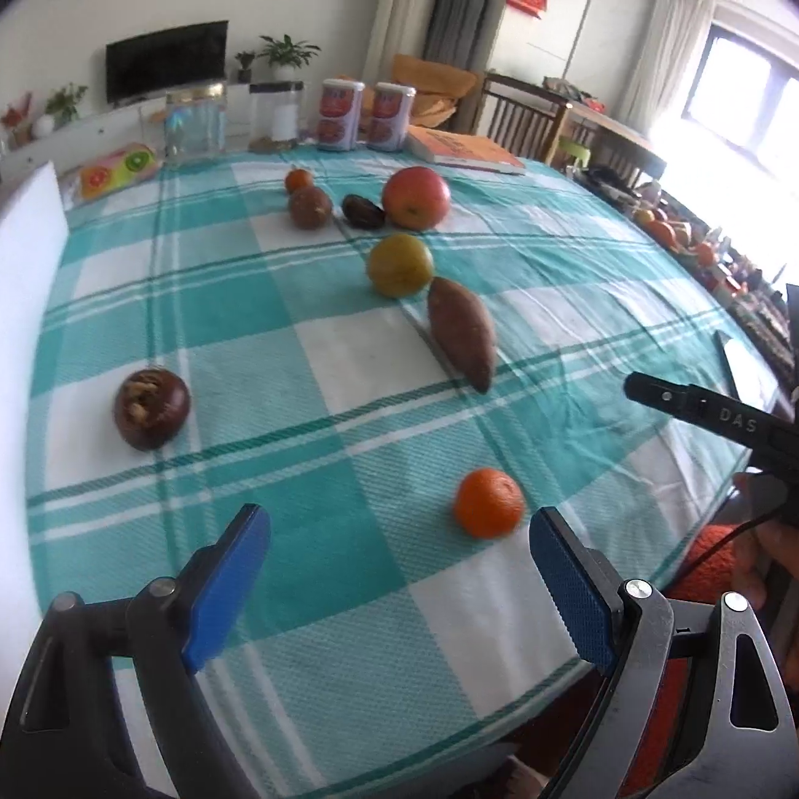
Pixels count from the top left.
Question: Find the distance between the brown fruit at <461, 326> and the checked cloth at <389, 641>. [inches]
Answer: 7.1 inches

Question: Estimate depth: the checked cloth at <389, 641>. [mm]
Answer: Roughly 142 millimeters from the viewpoint.

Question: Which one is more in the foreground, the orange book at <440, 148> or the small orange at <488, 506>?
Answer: The small orange.

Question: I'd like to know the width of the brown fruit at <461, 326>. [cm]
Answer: Somewhere near 3.8 centimeters.

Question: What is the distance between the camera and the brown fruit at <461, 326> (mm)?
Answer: It's roughly 230 millimeters from the lens.

